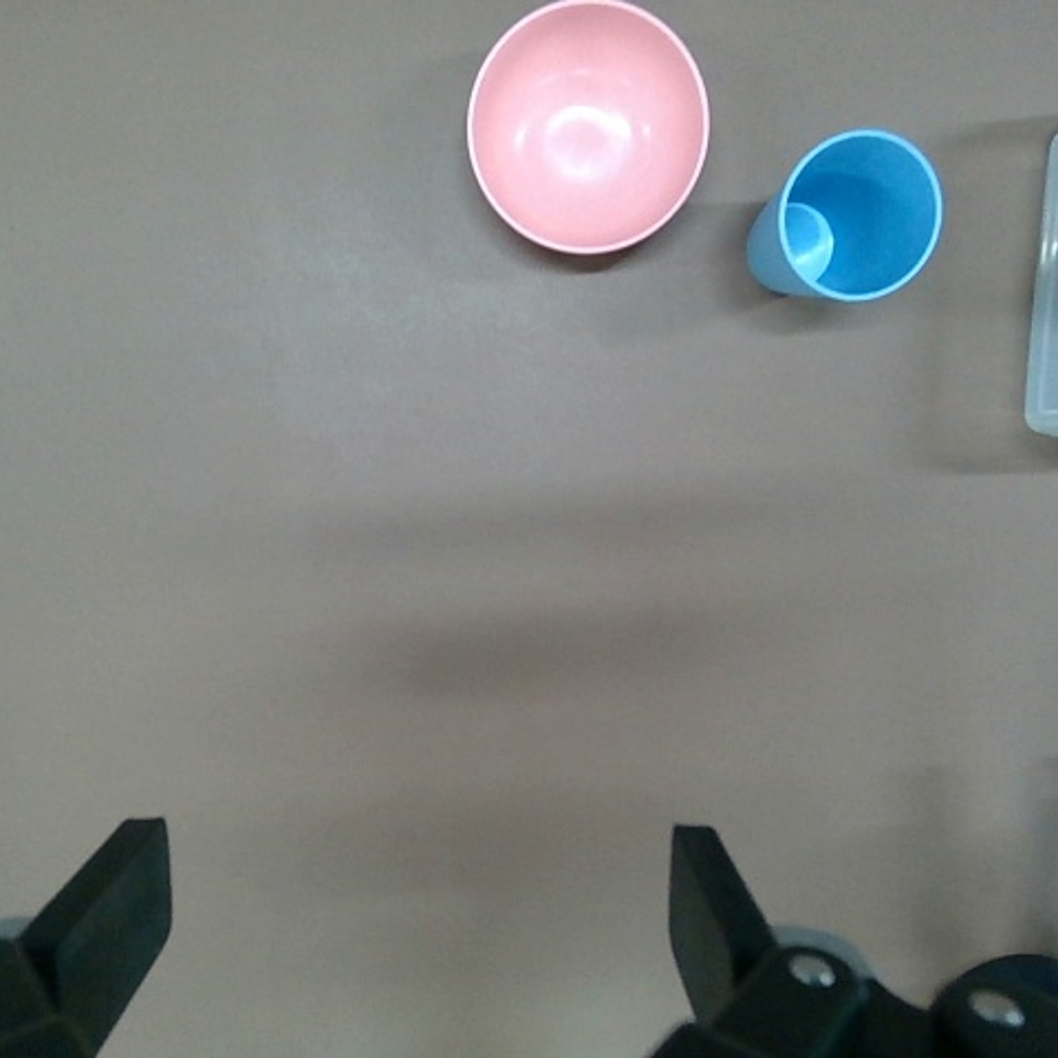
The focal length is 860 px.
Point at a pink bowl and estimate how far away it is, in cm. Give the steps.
Position in the image: (589, 104)
Edge pixels: (468, 126), (708, 126)
Span in pixels = 708 - 468 = 240 px
Actual span ~ 13.5 cm
Depth = focal length * actual span / span in pixels = 860 * 13.5 / 240 = 48.4 cm
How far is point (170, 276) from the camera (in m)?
0.539
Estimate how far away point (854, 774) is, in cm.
59.5
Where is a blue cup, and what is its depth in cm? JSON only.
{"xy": [847, 232], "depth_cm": 50.8}
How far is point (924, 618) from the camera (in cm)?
57.4
